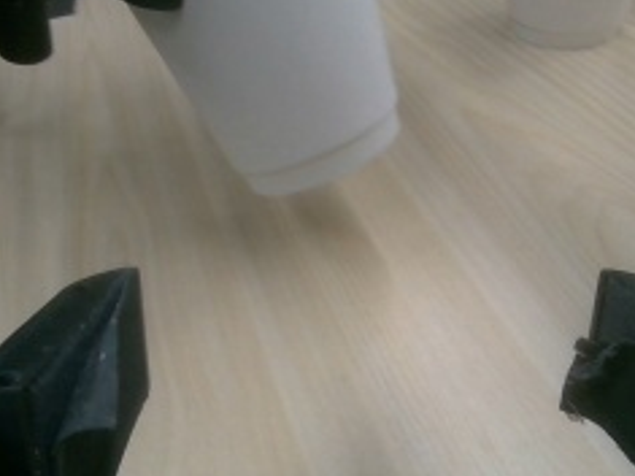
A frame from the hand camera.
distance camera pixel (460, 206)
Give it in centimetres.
24.6 cm.
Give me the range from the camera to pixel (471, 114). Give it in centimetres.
29.1 cm.
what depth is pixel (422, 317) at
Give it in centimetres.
20.8 cm.
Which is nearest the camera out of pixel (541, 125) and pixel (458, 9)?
Pixel (541, 125).
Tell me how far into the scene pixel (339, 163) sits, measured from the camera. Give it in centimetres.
20.3 cm.
